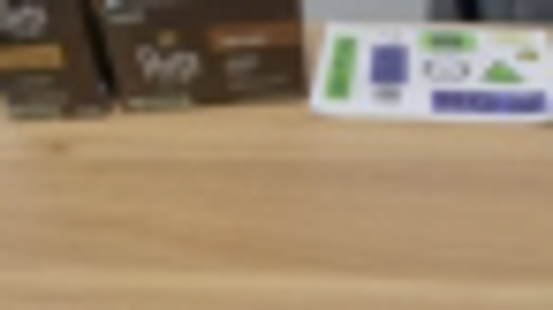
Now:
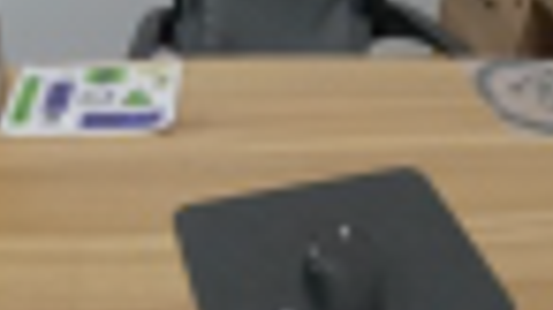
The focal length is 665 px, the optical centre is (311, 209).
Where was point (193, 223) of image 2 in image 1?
out of view
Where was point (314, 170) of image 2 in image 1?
out of view
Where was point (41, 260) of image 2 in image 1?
out of view
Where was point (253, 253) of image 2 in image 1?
out of view
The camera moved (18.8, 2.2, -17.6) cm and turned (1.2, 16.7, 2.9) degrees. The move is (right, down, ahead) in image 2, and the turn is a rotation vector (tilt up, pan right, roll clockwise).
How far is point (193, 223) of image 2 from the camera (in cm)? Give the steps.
Same point in image 1: out of view, so can't triangulate
Depth ~ 58.8 cm
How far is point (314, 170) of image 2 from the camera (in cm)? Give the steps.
Same point in image 1: out of view, so can't triangulate
Depth ~ 66.0 cm
